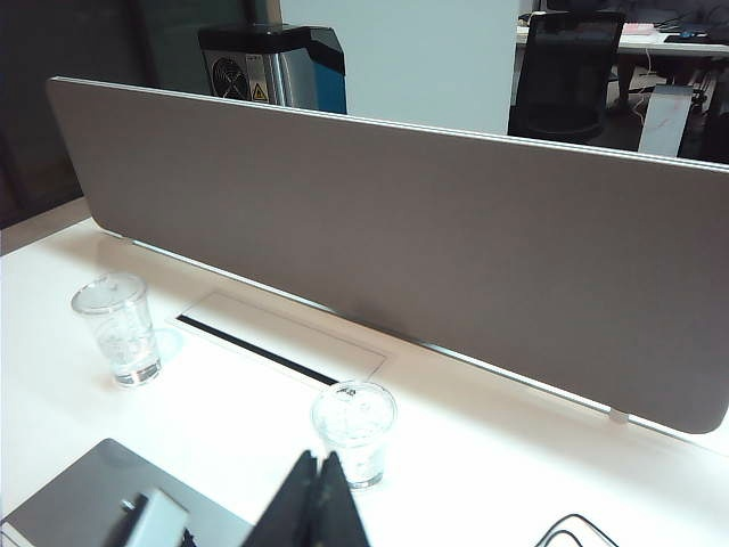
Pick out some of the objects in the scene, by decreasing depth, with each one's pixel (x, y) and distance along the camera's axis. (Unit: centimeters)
1. white desk: [655, 43]; 292.0 cm
2. black office chair: [568, 59]; 264.5 cm
3. black silver machine: [263, 58]; 121.1 cm
4. clear glass cup: [114, 307]; 68.5 cm
5. white desk: [477, 457]; 63.4 cm
6. gray desk divider panel: [601, 277]; 57.8 cm
7. clear glass cup: [353, 419]; 55.6 cm

